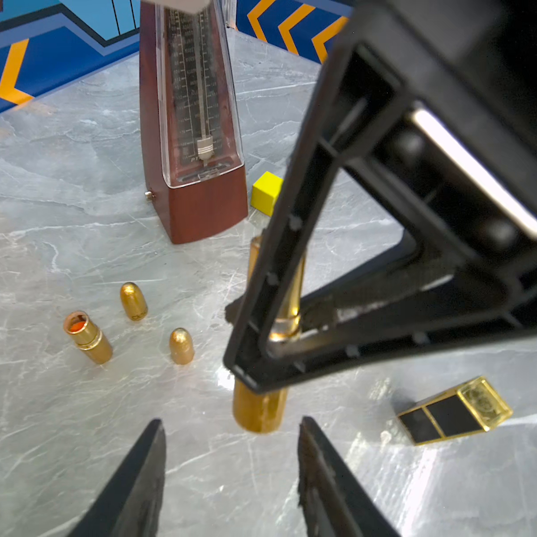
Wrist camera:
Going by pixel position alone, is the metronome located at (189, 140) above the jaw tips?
Yes.
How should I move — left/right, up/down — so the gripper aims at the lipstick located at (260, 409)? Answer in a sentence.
Translate 8mm to the right and 8mm up.
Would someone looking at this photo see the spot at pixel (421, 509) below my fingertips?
Yes.
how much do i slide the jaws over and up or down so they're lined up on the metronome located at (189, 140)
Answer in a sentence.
The offset is 37mm to the left and 59mm up.
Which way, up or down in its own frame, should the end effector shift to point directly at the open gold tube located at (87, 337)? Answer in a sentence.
To aim directly at the open gold tube located at (87, 337), the end effector must shift, in its own frame, down.
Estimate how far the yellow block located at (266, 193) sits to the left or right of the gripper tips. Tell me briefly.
Something like 35mm to the right.
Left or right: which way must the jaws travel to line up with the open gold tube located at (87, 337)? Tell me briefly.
From what I can see, left.
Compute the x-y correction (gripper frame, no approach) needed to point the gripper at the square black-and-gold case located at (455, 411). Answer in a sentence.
The in-plane displacement from the gripper axis to the square black-and-gold case located at (455, 411) amounts to 136mm to the right and 71mm down.
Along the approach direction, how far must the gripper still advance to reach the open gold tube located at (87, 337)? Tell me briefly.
Around 105mm to go.
